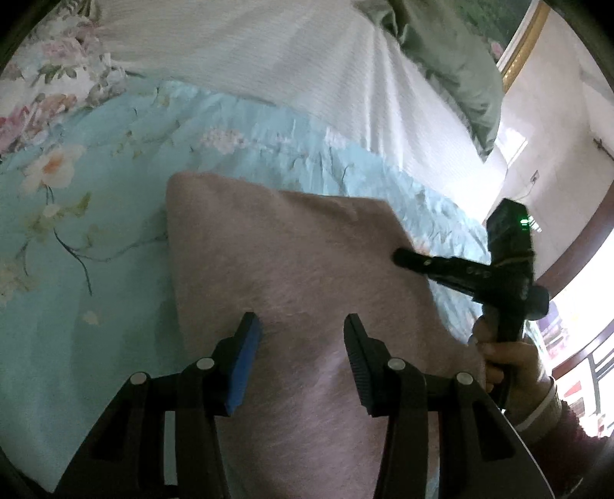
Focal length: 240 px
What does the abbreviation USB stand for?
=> Universal Serial Bus
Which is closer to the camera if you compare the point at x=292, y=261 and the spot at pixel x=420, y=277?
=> point at x=292, y=261
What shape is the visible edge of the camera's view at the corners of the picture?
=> It is curved, like part of a circle.
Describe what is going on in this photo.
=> A brownish-pink piece of cloth is held up over a bed with a light blue floral cover. A black gripper reaches in from the bottom, and on the right a hand holds another black device whose tip is at the cloth. Pale bedding and a green pillow are in the background.
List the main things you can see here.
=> Brownish-pink cloth, floral bedding, green pillow, black gripper, hand, black handheld device
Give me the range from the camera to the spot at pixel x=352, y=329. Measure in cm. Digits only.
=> 10.4
